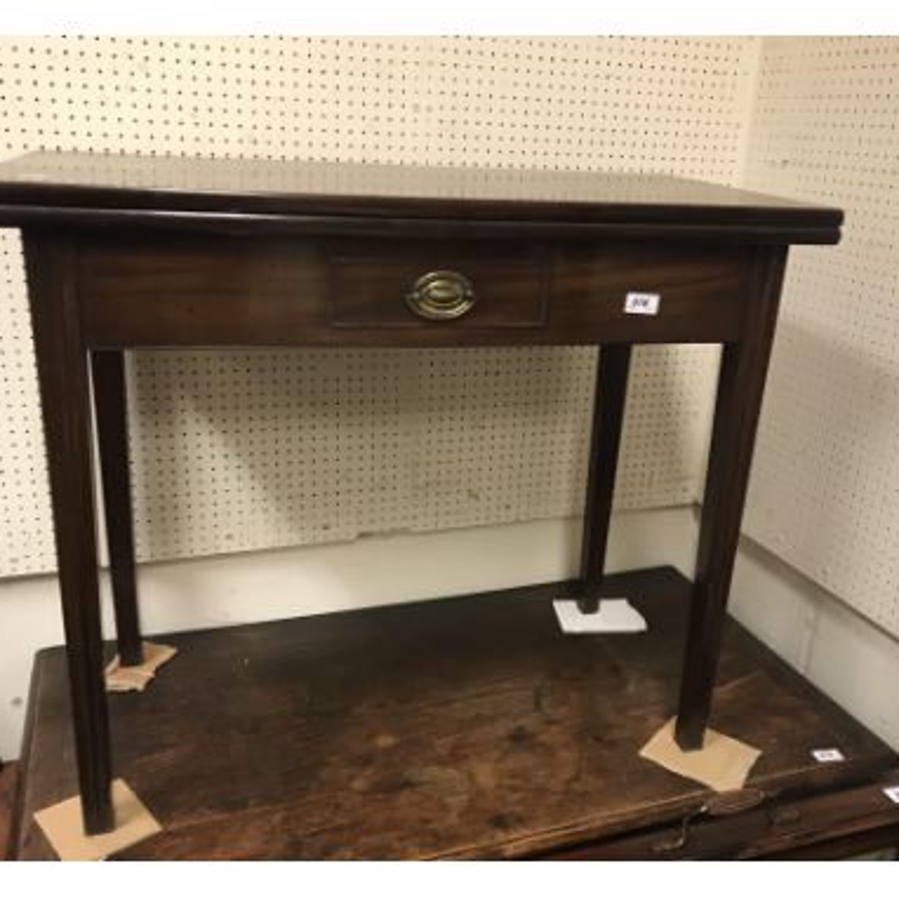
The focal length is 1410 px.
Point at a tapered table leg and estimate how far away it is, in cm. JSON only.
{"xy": [71, 504], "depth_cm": 149.6}
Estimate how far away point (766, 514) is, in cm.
222.5
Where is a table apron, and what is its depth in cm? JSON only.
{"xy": [387, 288], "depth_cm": 148.4}
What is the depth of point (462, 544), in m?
2.241
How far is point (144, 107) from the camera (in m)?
1.820
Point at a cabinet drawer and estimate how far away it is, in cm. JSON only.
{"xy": [438, 288], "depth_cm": 149.5}
